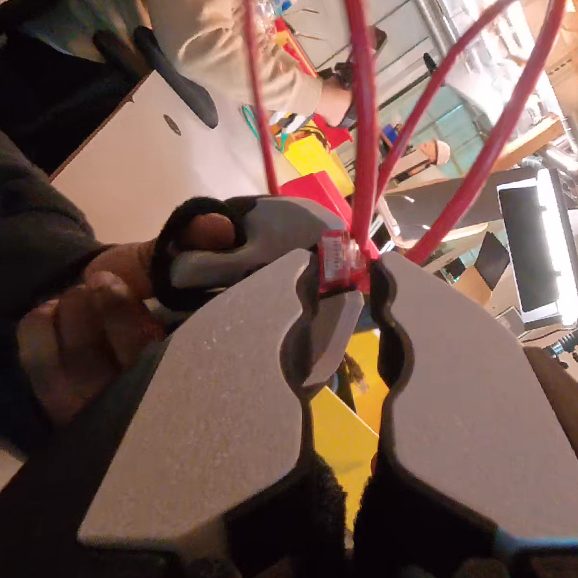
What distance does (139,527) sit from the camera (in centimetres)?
6.7

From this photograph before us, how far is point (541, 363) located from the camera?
0.087 metres

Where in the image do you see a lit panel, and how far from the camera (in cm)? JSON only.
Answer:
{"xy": [544, 261], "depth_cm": 87.8}

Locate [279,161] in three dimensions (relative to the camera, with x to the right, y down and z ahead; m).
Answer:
(-0.009, -0.327, 1.368)

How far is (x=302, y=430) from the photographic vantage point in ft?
0.256

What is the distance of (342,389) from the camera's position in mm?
534

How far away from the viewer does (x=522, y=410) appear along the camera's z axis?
0.255 ft

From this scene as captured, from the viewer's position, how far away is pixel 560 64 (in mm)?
4550

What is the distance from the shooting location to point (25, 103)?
986 millimetres

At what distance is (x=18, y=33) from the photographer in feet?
3.268

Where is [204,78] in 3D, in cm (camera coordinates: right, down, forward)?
(-13.0, -34.9, 89.7)
